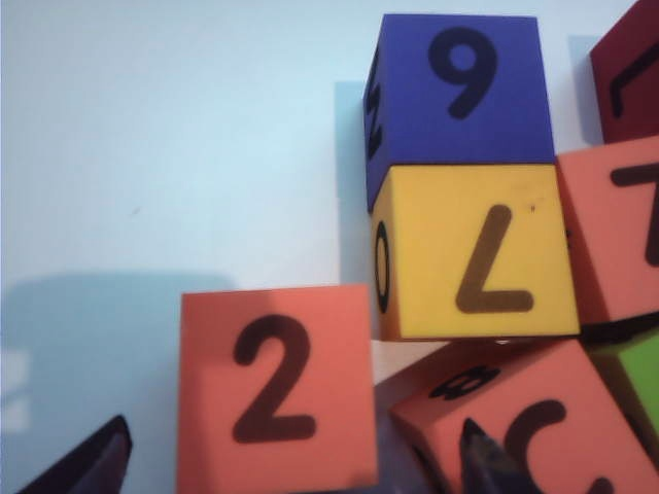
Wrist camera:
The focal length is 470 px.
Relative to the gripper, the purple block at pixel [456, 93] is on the right.
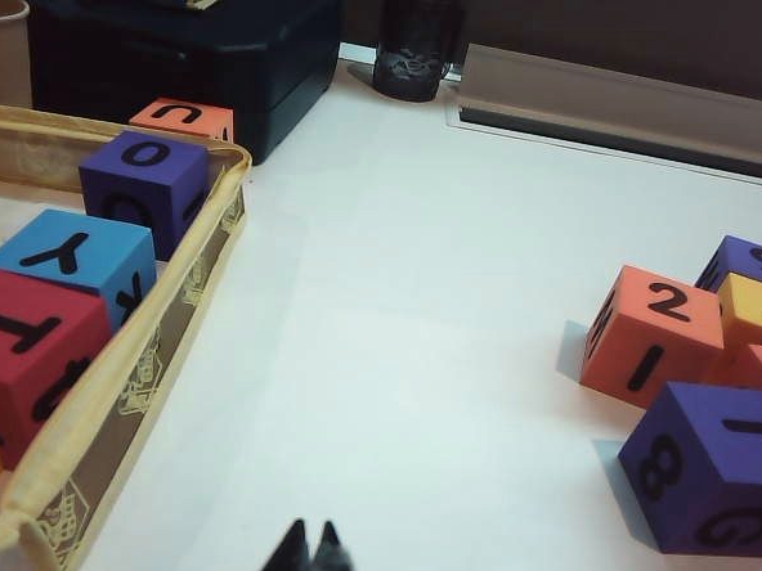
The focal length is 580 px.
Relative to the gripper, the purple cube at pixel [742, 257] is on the right.
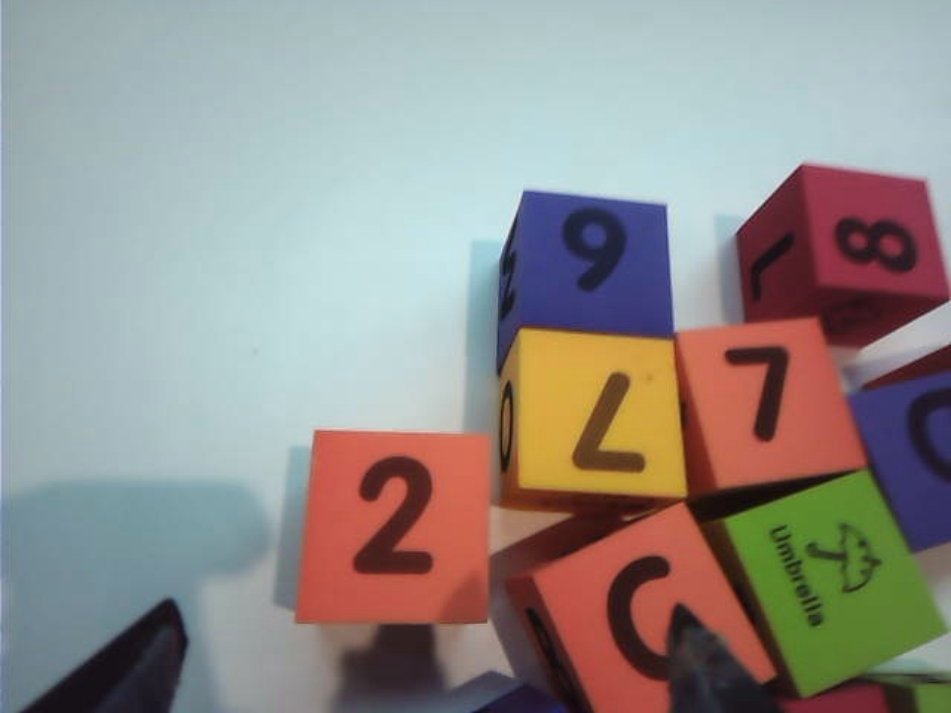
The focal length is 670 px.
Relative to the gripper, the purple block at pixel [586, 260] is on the right.
